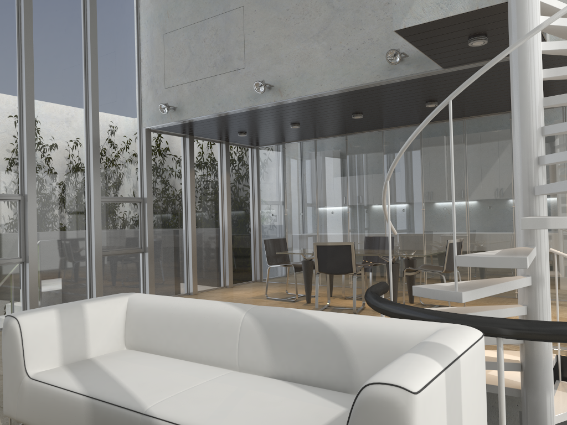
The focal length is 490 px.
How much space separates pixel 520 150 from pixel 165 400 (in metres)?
2.72

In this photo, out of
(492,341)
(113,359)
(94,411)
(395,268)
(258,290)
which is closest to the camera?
(94,411)

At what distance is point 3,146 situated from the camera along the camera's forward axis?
19.4ft

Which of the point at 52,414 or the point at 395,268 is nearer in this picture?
the point at 52,414

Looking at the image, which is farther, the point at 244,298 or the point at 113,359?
the point at 244,298

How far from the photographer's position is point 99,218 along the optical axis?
22.4ft

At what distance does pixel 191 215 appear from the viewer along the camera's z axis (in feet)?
27.1

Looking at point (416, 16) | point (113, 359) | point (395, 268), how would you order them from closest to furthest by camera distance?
point (113, 359) < point (416, 16) < point (395, 268)

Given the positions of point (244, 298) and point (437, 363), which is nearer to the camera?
point (437, 363)

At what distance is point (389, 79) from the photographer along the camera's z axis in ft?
17.2

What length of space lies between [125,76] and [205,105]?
1.55 meters

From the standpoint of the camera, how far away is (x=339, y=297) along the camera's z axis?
7542 mm

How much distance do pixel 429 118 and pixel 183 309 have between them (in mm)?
1907

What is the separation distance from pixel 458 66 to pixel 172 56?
4.17 metres

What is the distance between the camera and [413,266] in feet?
22.4

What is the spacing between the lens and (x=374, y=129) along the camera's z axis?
8.24 metres

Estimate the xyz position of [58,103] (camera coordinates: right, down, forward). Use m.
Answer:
(-2.98, -1.45, 6.52)

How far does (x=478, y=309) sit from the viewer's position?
324cm

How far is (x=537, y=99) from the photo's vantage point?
129 inches

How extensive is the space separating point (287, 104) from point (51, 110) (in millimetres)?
3086

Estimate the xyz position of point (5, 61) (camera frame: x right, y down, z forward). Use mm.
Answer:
(-3382, -1834, 5969)

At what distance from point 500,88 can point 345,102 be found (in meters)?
1.82

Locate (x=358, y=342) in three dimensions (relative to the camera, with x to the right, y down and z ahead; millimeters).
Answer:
(364, 633, 2385)
